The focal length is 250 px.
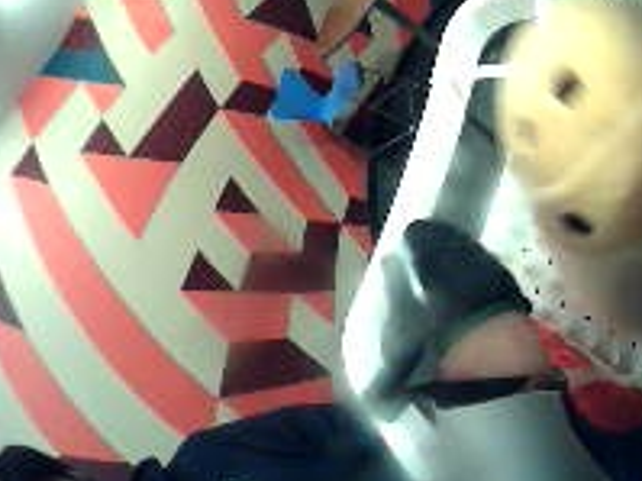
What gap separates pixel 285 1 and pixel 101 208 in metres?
2.018

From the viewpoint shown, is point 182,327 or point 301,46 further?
point 301,46

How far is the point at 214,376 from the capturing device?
0.972 metres

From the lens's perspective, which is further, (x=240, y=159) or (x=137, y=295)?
(x=240, y=159)

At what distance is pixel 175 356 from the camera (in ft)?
3.050

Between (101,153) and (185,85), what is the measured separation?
2.558 feet

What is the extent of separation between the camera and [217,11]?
1318mm

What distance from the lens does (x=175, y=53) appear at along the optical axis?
1.340 m

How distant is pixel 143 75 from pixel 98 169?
0.781m

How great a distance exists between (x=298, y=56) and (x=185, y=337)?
6.940 ft

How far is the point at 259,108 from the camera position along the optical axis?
5.686 ft

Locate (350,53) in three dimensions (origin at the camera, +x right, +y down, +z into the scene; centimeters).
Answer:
(25.9, -165.5, 182.0)

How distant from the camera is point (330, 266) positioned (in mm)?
1596

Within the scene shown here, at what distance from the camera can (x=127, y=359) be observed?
2.654 ft

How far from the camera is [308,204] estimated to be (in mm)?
1717

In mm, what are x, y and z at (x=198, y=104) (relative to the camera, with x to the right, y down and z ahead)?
(-879, -927, 1481)

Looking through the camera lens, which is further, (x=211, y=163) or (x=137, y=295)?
(x=211, y=163)

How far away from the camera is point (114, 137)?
3.723 feet

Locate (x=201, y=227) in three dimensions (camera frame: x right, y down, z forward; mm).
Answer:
(-643, -55, 1278)

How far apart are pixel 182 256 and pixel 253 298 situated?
0.411 m

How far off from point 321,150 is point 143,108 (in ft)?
4.461
